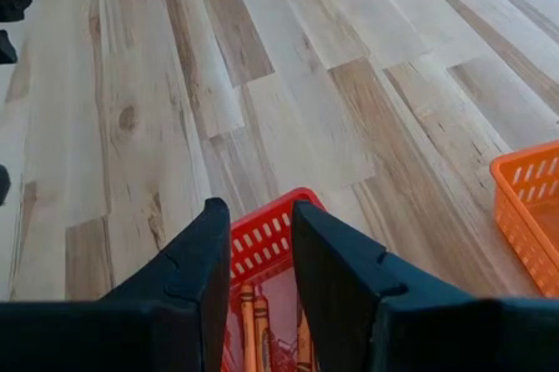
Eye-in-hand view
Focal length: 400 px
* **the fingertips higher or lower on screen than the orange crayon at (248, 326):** Higher.
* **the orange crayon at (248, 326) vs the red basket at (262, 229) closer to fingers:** The red basket.
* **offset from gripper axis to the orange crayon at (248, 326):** Right by 0.3 cm, down by 14.4 cm.
